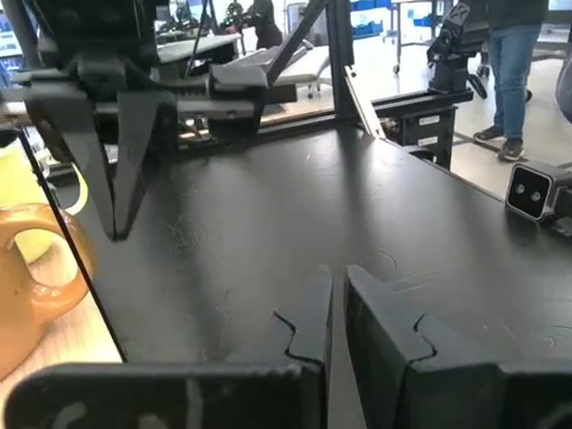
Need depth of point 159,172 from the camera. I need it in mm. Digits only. 601
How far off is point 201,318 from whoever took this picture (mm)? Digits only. 299
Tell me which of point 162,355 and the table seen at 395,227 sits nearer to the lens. point 162,355
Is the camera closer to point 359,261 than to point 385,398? no
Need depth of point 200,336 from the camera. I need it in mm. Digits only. 282
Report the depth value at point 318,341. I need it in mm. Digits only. 63
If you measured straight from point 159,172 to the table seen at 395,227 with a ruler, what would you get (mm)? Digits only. 385
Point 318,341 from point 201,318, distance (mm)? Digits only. 252
